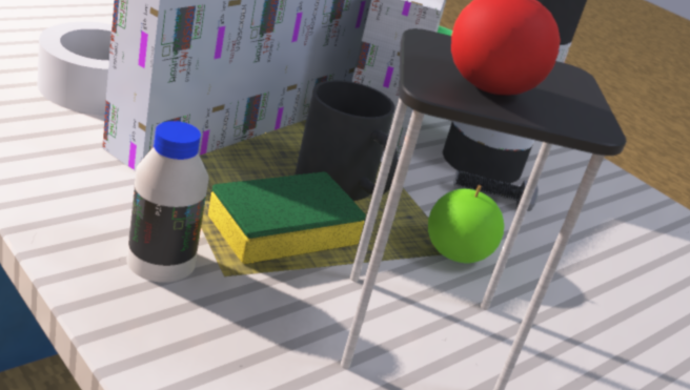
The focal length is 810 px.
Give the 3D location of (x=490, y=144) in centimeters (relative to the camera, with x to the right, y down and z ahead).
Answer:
(14.6, -5.1, 80.6)

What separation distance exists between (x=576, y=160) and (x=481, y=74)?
0.51 m

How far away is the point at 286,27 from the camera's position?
0.76 meters

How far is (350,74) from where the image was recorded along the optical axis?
34.82 inches

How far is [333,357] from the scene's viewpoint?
1.827 feet

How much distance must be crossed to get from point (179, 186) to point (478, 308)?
0.834ft

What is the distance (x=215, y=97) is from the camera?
725mm

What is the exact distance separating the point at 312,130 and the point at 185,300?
20.8cm

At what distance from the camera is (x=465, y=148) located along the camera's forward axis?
0.82 meters

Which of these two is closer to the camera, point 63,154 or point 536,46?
point 536,46

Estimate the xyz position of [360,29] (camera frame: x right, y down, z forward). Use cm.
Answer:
(1.6, -17.5, 85.7)

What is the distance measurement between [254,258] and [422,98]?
0.24 m

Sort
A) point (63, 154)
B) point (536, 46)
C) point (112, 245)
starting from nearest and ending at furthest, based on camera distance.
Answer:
point (536, 46)
point (112, 245)
point (63, 154)

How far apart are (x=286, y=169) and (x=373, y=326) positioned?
0.22 metres

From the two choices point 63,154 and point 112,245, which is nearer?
point 112,245

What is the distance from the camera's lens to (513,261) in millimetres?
711

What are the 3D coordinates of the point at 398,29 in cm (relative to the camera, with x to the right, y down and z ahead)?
(5.1, -15.8, 77.0)

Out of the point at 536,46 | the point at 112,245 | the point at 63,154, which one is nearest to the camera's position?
the point at 536,46

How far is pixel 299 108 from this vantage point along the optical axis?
0.84 m

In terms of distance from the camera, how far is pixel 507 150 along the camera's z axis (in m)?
0.81

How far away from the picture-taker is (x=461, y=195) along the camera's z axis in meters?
0.67

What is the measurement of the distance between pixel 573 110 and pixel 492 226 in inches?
7.85
